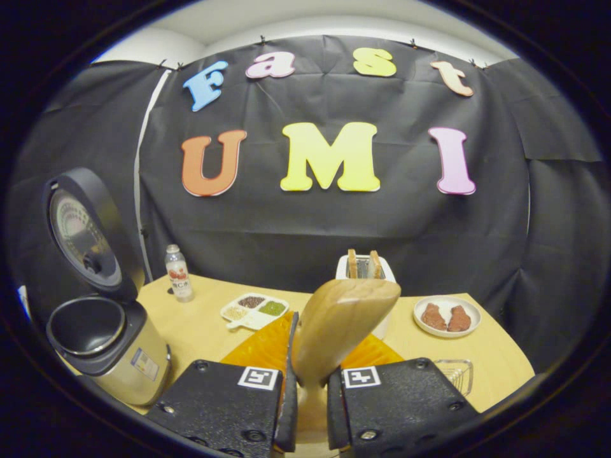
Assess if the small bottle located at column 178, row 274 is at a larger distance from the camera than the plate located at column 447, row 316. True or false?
true

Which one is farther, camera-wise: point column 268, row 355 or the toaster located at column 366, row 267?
the toaster located at column 366, row 267

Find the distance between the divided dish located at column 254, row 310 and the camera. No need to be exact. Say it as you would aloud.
twenty inches

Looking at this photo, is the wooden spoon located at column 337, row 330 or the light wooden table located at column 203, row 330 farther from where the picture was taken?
the light wooden table

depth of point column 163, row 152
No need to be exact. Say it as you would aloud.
twenty-nine inches

